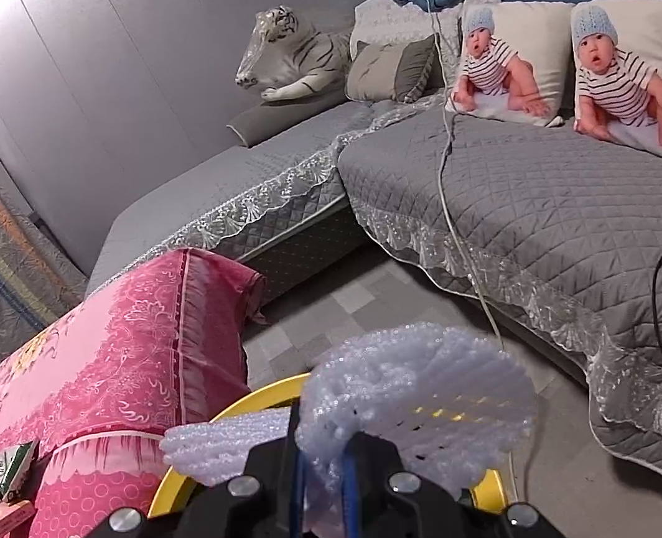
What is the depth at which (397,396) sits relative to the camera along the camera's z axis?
107 mm

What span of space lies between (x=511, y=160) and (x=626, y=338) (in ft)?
1.43

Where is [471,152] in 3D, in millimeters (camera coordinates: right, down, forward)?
(307, -263, 779)

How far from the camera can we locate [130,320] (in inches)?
18.36

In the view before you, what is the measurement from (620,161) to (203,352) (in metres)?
0.82

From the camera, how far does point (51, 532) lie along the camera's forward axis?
0.690 feet

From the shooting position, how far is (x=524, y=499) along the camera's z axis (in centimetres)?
55.6

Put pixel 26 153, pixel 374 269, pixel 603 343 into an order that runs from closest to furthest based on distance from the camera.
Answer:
pixel 603 343, pixel 374 269, pixel 26 153

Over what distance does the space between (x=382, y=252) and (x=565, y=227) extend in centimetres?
91.9

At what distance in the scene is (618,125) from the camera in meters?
0.61

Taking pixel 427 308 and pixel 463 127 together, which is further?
pixel 427 308

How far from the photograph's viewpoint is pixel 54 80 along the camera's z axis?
1399 millimetres

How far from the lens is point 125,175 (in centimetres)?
178.2

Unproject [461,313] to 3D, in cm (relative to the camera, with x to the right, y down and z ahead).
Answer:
(36.4, 11.8, 101.4)

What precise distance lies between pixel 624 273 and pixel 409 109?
101.3 cm

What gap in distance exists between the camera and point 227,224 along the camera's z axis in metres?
1.11

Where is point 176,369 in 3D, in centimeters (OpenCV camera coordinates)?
(-18.8, 11.8, 42.5)

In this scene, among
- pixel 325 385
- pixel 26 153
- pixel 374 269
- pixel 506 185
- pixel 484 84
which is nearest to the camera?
pixel 325 385

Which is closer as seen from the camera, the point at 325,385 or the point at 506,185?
the point at 325,385

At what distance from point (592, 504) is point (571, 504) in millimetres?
45

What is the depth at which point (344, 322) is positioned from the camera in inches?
46.16

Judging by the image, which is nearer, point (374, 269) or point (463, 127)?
point (463, 127)

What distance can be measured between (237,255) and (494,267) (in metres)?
0.76
